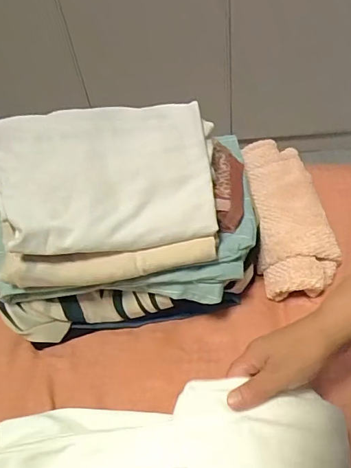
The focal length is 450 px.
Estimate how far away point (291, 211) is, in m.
0.605
